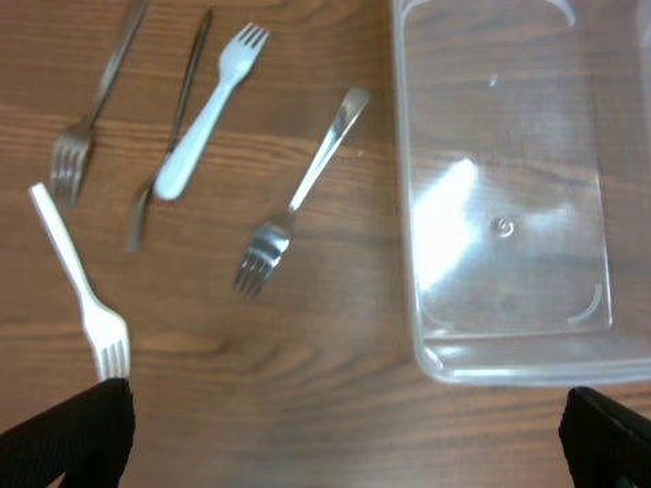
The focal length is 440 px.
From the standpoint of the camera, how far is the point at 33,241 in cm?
34.7

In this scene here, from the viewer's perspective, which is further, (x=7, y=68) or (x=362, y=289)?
(x=7, y=68)

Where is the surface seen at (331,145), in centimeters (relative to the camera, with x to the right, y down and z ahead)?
(0.5, -7.8, 34.9)

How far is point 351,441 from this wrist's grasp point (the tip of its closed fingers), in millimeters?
256

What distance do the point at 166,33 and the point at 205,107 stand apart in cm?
7.4

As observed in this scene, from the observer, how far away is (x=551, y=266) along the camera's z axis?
1.096 feet

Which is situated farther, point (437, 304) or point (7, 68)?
point (7, 68)

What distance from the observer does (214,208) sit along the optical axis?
346 mm

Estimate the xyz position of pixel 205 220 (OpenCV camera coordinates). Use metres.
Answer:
(-0.092, -0.018, 0.345)

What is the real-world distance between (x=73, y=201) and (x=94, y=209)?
1.7 centimetres

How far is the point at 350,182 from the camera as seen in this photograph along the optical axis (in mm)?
346

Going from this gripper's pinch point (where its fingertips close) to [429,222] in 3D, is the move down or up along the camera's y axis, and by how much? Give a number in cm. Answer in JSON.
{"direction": "up", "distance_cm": 5.0}

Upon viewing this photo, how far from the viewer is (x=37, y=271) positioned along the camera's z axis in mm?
345

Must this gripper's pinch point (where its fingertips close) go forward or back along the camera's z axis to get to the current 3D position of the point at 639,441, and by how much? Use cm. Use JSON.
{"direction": "back", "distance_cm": 2.8}

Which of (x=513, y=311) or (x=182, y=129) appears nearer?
(x=513, y=311)

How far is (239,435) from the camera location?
32.7 cm

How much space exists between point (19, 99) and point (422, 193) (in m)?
0.327

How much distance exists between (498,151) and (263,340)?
0.775ft

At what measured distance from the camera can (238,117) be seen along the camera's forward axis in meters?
0.354

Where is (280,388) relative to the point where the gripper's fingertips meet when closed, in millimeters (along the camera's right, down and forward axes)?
(-38, 74, 235)

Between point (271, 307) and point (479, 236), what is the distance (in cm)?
16.9

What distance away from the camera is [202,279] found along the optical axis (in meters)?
0.341

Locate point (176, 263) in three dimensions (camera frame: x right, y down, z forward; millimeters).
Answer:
(-113, 15, 342)

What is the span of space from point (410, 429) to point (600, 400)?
0.267 meters

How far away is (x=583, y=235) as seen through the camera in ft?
1.102
